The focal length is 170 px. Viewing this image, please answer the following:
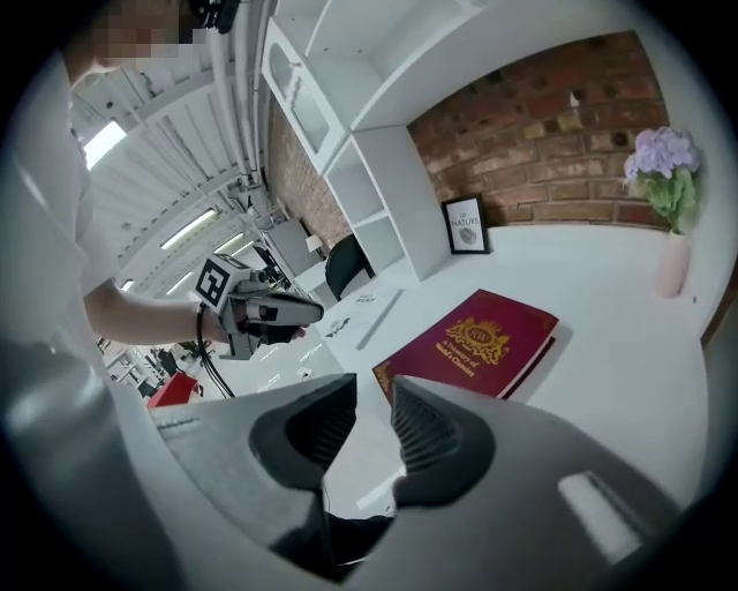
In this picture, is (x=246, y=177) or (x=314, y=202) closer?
(x=314, y=202)

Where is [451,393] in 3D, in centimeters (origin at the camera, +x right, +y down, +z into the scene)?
(3.9, 5.2, 7.8)

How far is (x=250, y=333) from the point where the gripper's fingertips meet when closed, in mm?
218

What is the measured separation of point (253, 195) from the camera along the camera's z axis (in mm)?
2884

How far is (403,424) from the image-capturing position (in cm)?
8.9

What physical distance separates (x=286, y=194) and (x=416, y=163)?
258.8 centimetres

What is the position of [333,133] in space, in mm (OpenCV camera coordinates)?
(-119, -465, 407)

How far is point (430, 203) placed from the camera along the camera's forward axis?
55.9cm

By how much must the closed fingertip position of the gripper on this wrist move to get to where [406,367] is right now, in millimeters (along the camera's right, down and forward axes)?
(60, 72, 162)

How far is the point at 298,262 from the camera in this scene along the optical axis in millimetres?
2514

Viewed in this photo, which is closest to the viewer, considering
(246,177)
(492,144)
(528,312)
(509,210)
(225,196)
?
(528,312)

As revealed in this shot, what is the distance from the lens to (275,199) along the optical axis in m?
3.07

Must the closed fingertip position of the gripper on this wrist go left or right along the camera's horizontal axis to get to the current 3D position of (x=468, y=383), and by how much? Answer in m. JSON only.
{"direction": "right", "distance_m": 0.131}

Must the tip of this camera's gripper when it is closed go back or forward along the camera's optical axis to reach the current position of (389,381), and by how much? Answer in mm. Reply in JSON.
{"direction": "forward", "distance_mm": 154}

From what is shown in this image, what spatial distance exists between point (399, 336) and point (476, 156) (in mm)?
606

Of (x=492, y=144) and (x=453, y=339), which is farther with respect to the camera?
(x=492, y=144)

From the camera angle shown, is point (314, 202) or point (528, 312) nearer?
point (528, 312)

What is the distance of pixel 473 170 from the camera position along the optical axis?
0.47 metres

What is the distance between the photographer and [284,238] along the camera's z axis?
2.37 m

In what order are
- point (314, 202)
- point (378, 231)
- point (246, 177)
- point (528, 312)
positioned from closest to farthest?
point (528, 312) < point (378, 231) < point (314, 202) < point (246, 177)

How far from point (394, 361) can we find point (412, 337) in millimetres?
116

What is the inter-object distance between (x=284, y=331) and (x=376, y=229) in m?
0.64

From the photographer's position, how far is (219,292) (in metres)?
0.19

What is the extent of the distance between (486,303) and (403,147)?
52.7 cm

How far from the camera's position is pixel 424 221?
55.5cm

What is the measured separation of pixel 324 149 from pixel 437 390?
70.4 centimetres

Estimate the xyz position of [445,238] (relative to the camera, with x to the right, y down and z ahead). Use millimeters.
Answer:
(271, -198, 621)
